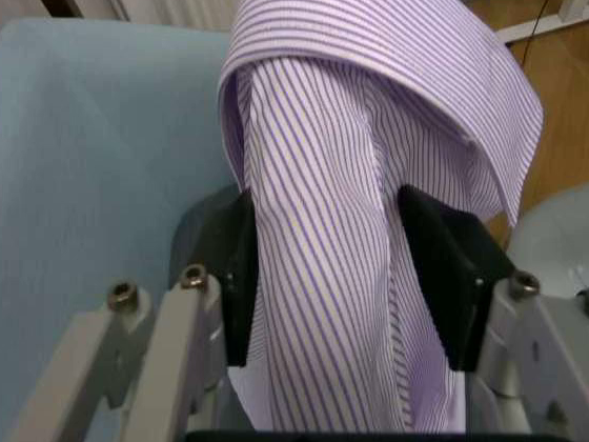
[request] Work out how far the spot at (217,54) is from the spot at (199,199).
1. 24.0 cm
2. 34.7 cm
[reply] 1
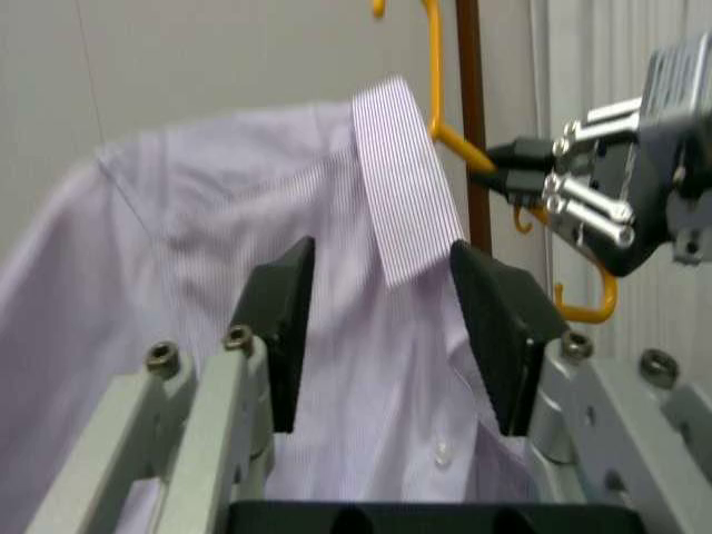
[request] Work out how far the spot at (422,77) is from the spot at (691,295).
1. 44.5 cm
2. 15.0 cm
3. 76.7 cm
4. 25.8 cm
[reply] 3
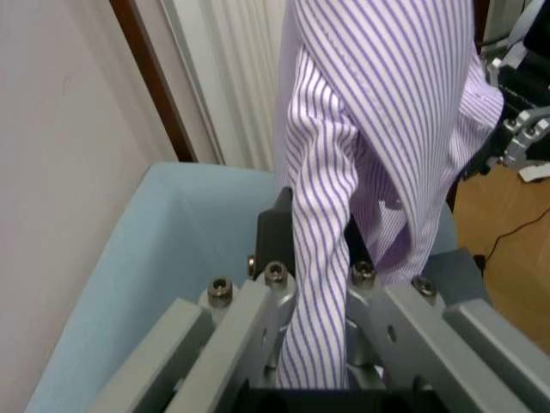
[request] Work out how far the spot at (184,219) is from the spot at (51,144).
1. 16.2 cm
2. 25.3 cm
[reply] 2
